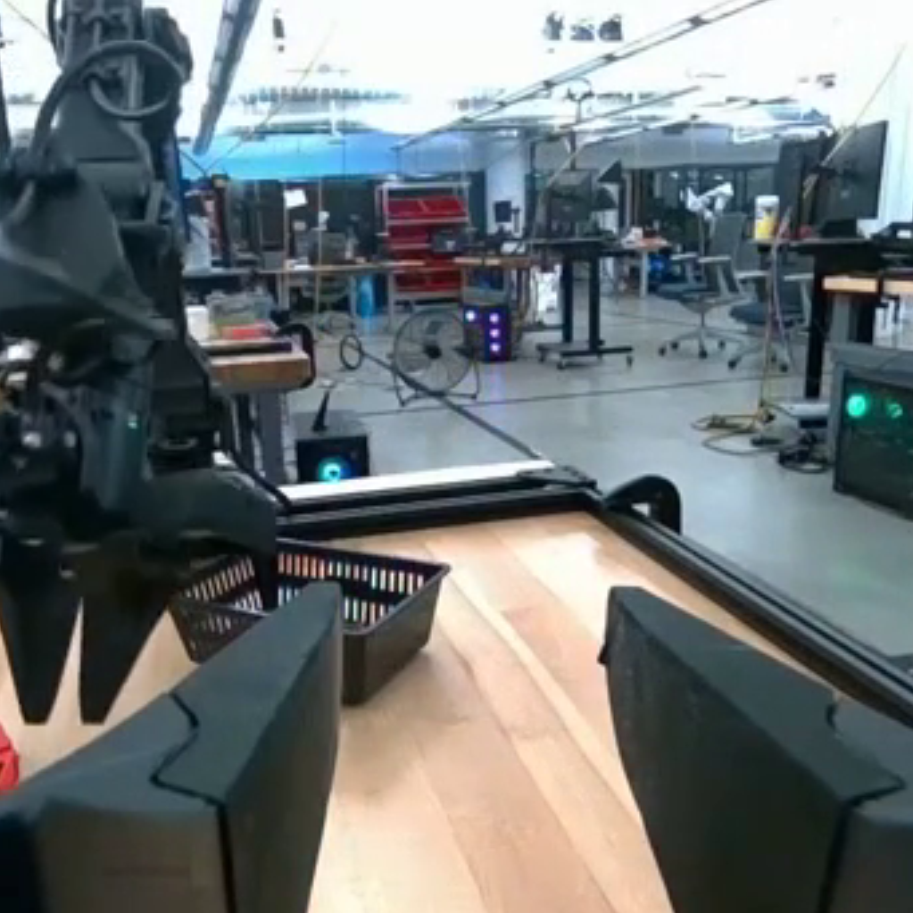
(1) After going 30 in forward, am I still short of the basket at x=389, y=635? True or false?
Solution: false
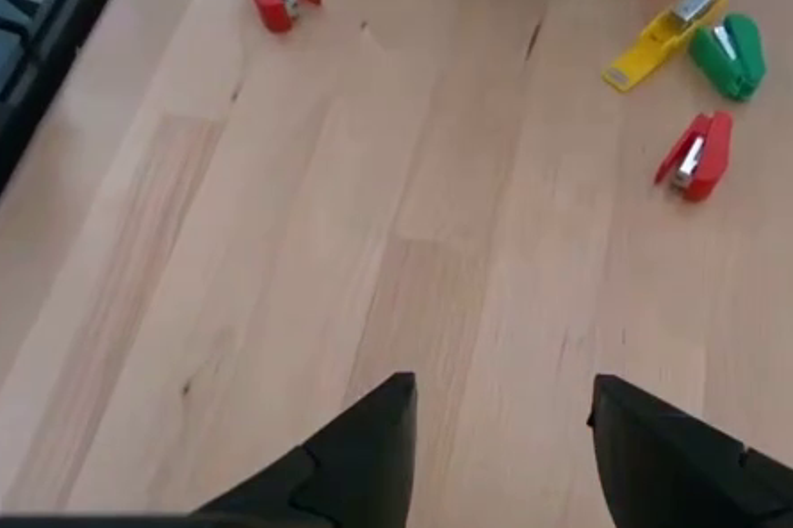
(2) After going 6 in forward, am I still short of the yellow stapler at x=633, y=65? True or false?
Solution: true
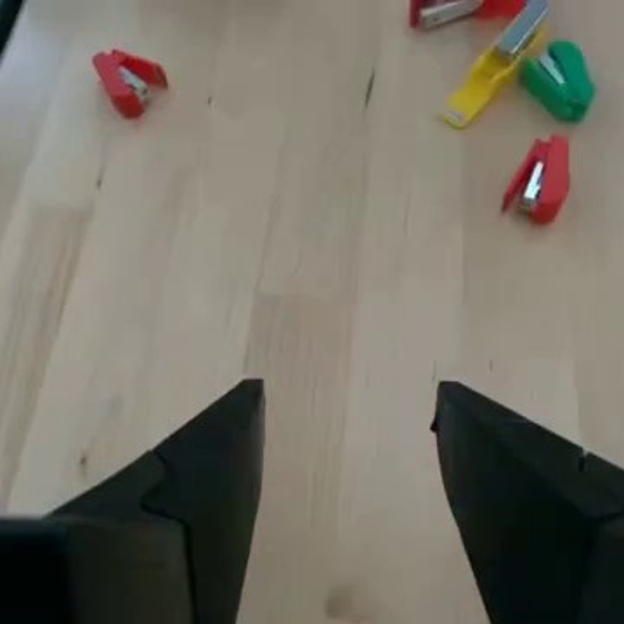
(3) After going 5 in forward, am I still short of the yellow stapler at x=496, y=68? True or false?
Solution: true
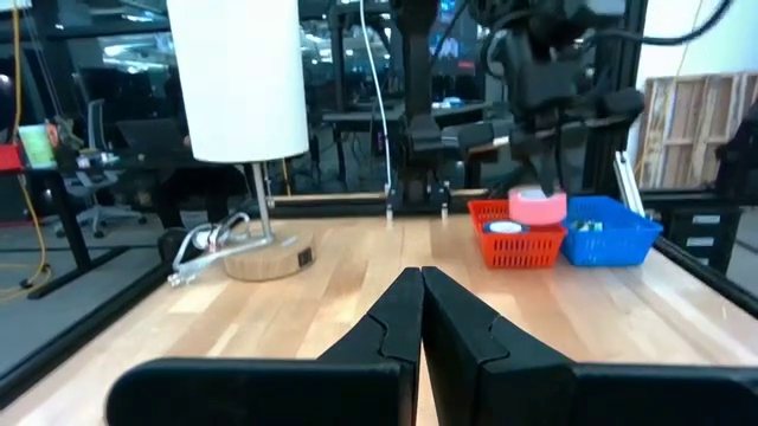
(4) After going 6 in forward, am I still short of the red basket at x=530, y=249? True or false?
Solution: true
